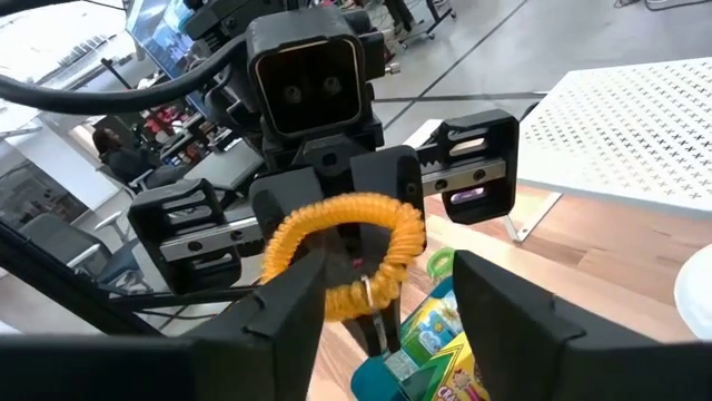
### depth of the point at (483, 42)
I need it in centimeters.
It's roughly 387 cm from the lens.

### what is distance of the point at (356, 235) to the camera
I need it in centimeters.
It's roughly 14 cm from the lens.

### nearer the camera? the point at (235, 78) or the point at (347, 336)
That's the point at (235, 78).

